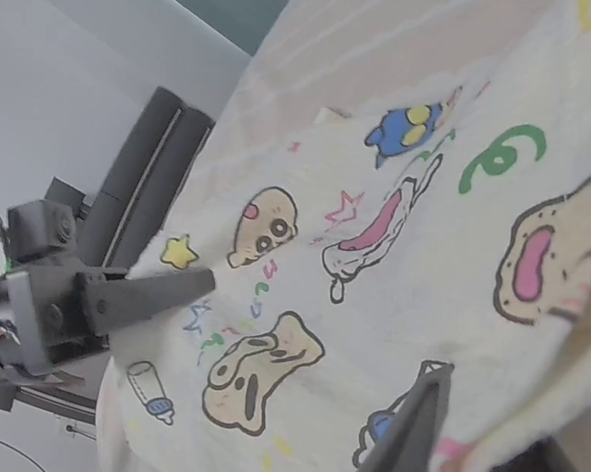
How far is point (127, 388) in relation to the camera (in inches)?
9.18

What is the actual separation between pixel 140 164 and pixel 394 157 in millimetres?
1990

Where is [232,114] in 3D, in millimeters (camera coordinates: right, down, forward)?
(-100, -176, 593)

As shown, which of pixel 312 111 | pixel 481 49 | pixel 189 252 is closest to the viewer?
pixel 481 49

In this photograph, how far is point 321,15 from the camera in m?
0.47

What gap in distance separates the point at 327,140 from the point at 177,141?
200.5 cm

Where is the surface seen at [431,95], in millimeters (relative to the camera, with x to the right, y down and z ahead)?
(67, -73, 185)

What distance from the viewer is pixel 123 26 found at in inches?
74.54

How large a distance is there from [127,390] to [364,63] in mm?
266

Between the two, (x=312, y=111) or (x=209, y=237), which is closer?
(x=209, y=237)

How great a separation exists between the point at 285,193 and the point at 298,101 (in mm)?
174

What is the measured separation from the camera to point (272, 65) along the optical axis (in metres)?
0.54

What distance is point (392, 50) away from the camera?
0.24 meters

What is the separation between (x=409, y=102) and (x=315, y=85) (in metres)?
0.16

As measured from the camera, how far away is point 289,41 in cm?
53.3

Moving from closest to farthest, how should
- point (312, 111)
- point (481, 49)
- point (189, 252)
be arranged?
point (481, 49), point (189, 252), point (312, 111)

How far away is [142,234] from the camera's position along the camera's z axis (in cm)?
195.2

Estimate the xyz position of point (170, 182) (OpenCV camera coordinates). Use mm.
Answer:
(-635, -248, 2039)

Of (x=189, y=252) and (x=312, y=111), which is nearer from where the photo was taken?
(x=189, y=252)

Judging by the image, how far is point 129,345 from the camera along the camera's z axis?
0.762 ft

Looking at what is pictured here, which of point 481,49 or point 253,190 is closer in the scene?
point 481,49

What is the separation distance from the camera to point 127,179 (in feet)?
6.36

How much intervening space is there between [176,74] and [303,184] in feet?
6.90
